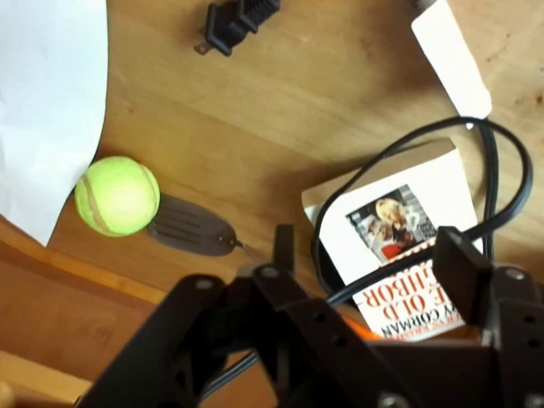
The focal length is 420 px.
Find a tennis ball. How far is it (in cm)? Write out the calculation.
Pixel: (117, 187)
Opposite edges: (92, 228), (143, 165)
Size in the image = √((143 - 92)² + (228 - 165)²) = 81 px
Actual size ≈ 6.0 cm
Distance = focal length × actual size / size in the image = 420 × 6.0 / 81 = 31.1 cm
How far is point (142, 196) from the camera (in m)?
0.316
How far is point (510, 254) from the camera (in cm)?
32.5
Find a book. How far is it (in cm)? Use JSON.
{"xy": [409, 197], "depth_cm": 26.8}
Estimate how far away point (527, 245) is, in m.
0.314
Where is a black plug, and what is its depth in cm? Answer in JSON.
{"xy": [228, 34], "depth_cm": 22.9}
